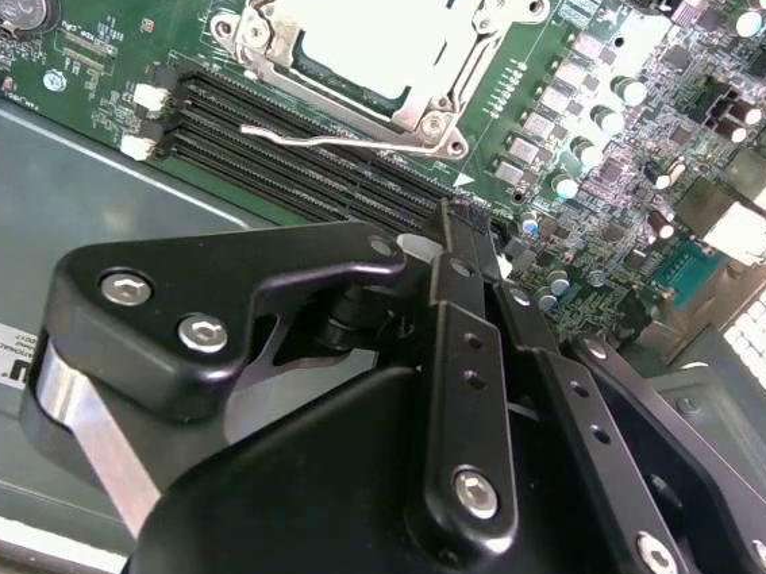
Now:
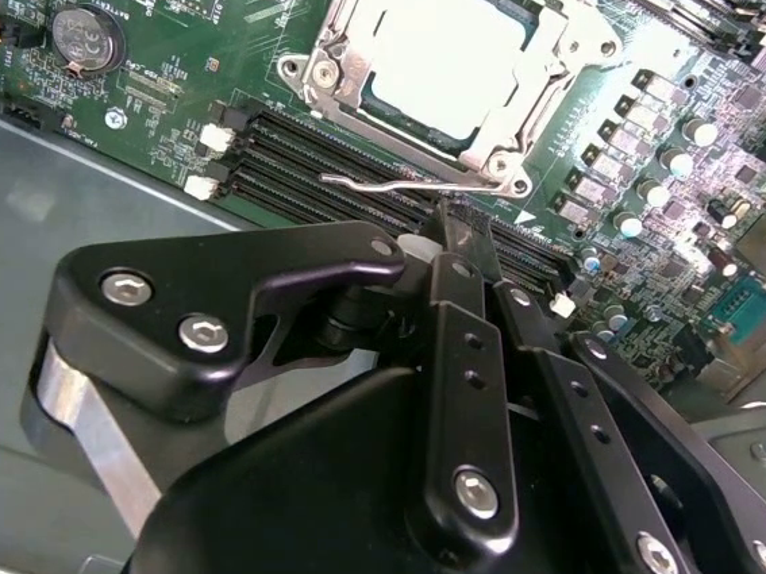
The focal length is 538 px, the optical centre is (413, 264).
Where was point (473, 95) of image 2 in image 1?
[402, 53]
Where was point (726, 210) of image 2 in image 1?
[661, 171]
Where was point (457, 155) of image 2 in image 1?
[390, 116]
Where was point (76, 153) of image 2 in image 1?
[17, 116]
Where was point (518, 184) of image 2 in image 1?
[454, 146]
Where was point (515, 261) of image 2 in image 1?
hidden
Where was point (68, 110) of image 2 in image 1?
[7, 72]
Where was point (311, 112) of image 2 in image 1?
[245, 73]
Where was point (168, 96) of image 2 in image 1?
[105, 58]
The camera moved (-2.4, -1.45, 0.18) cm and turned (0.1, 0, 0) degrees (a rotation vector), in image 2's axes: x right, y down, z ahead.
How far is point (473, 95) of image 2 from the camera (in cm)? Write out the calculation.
In image 1: (402, 53)
Lens distortion: small
Without the rotation = (402, 53) rotated by (-0.1, 0, 0) degrees = (402, 54)
Parallax in x = 402 - 473 = -71 px
Pixels from centre = 402 - 413 = -11 px
Depth = (focal length · move right - pixels from centre · move ahead) / parallax = (538 · (-2.4) - (-11) · 0.18) / (-71) = (-1291.2 - (-1.98)) / (-71) = -1289.22 / (-71) = 18.2 cm
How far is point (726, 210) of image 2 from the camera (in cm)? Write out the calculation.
In image 1: (661, 171)
Lens distortion: small
Without the rotation = (661, 171) rotated by (-0.1, 0, 0) degrees = (661, 172)
Parallax in x = 661 - 726 = -65 px
Pixels from centre = 661 - 413 = 248 px
Depth = (focal length · move right - pixels from centre · move ahead) / parallax = (538 · (-2.4) - 248 · 0.18) / (-65) = (-1291.2 - 44.64) / (-65) = -1335.84 / (-65) = 20.6 cm
